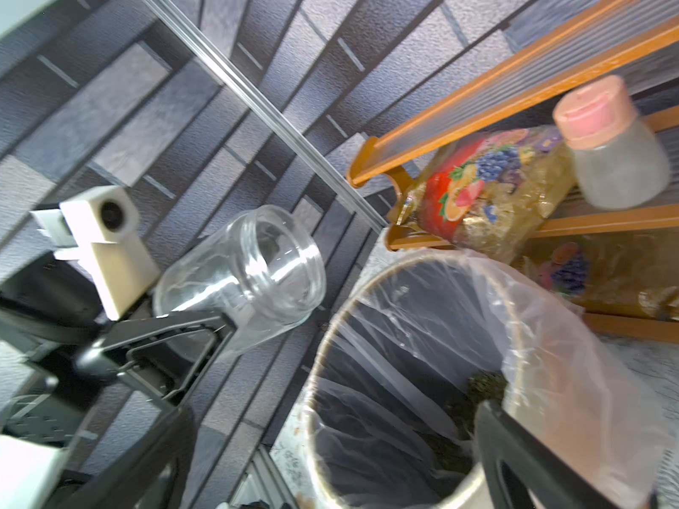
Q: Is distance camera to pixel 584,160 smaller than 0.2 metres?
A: no
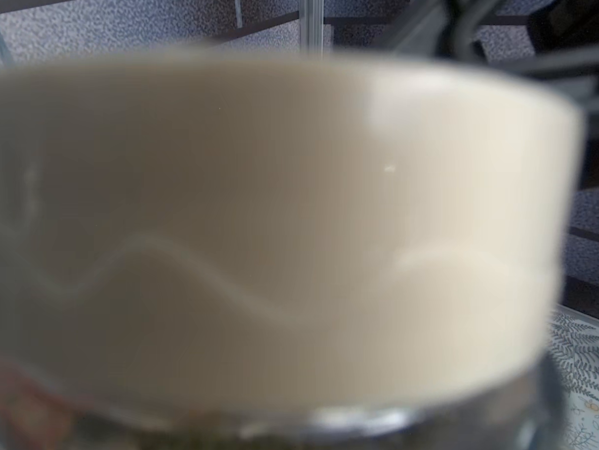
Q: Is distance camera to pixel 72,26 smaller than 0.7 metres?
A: yes
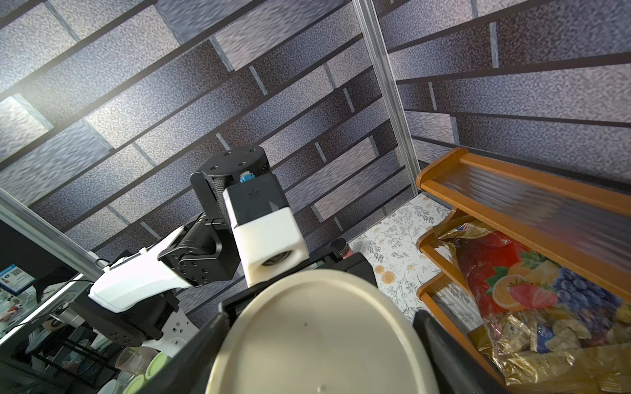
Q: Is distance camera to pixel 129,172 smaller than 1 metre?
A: yes
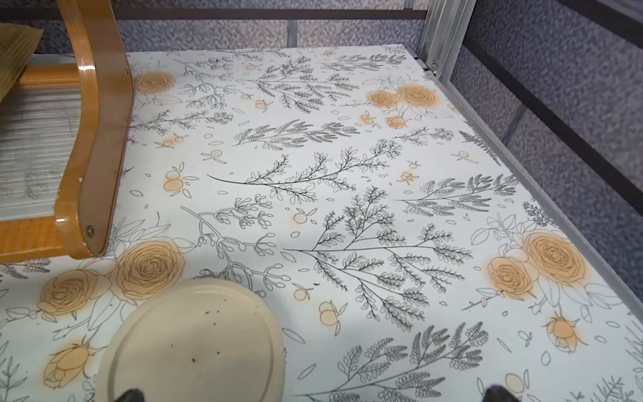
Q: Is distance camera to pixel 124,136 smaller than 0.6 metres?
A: yes
